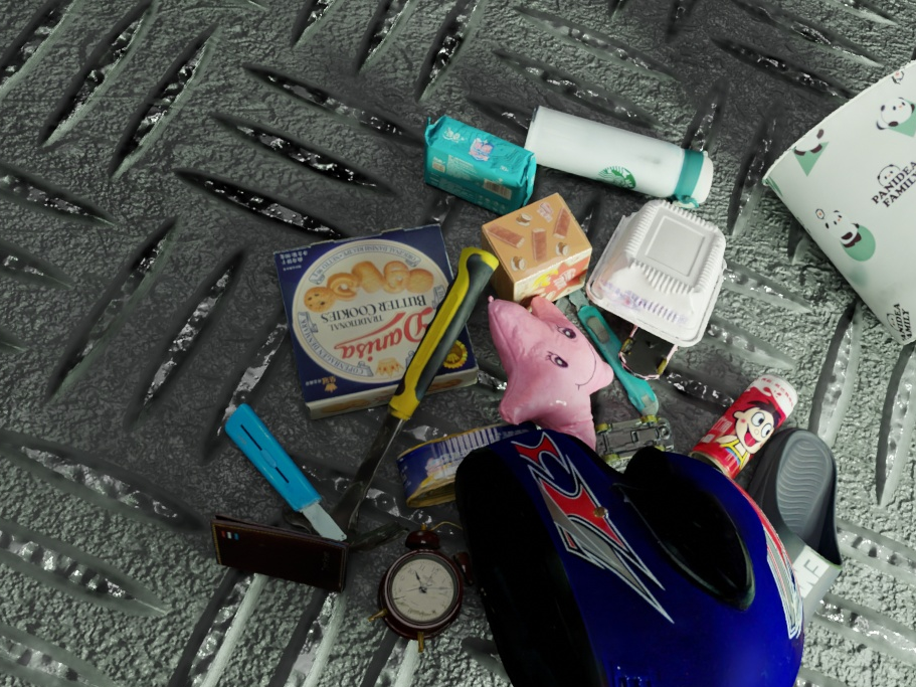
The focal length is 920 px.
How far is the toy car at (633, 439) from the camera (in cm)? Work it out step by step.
Edge pixels: (596, 449), (672, 436)
Real size ≈ 8.2 cm
Size in pixels = sqrt((672 - 596)^2 + (449 - 436)^2) = 77 px
Depth = focal length * real size / size in pixels = 920 * 8.2 / 77 = 98.0 cm
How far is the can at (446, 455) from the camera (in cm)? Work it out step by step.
Edge pixels: (396, 464), (537, 428)
Real size ≈ 14.5 cm
Size in pixels = sqrt((537 - 396)^2 + (464 - 428)^2) = 146 px
Depth = focal length * real size / size in pixels = 920 * 14.5 / 146 = 91.4 cm
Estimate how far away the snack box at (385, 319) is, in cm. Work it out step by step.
Edge pixels: (285, 312), (455, 275)
Real size ≈ 18.4 cm
Size in pixels = sqrt((455 - 285)^2 + (312 - 275)^2) = 174 px
Depth = focal length * real size / size in pixels = 920 * 18.4 / 174 = 97.3 cm
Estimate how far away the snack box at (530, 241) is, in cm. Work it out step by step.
Edge pixels: (491, 282), (588, 239)
Real size ≈ 11.5 cm
Size in pixels = sqrt((588 - 491)^2 + (282 - 239)^2) = 106 px
Depth = focal length * real size / size in pixels = 920 * 11.5 / 106 = 99.8 cm
